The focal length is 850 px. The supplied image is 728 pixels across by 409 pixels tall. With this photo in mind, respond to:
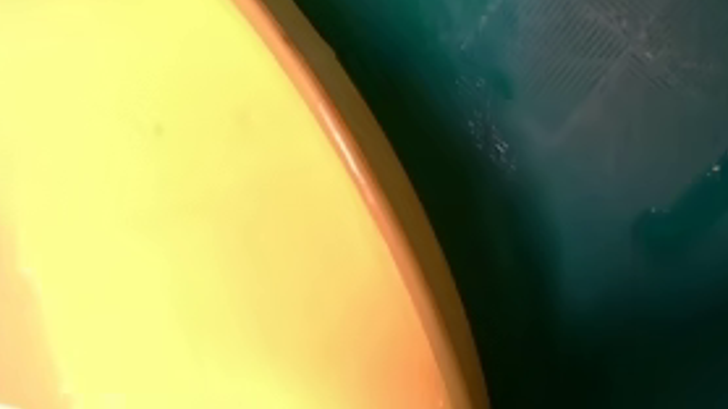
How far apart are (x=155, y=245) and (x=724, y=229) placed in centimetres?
6.9

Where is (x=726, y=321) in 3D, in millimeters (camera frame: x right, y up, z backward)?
(36, -12, -81)

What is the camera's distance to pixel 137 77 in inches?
4.13

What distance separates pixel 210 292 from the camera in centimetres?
11.0

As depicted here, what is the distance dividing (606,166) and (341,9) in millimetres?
32

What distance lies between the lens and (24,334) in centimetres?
12.9

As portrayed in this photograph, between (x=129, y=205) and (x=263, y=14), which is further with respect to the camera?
(x=129, y=205)

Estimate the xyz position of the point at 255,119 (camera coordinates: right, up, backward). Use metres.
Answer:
(-0.012, 0.010, -0.098)

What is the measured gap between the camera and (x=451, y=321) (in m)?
0.091

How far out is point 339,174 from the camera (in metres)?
0.094

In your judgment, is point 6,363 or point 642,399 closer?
point 642,399

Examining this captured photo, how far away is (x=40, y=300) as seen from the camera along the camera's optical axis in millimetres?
126

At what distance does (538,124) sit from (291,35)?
0.027 m

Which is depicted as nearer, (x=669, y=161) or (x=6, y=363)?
(x=669, y=161)

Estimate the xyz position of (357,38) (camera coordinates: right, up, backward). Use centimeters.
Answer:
(0.0, 1.8, -9.1)

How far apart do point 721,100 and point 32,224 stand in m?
0.091

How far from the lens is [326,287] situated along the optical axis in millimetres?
100

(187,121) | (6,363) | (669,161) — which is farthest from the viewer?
(6,363)

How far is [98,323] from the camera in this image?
0.399 ft

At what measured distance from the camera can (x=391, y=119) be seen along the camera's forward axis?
0.092 metres

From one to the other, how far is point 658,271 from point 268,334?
0.049 metres

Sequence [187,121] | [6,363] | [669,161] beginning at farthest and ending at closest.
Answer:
1. [6,363]
2. [187,121]
3. [669,161]
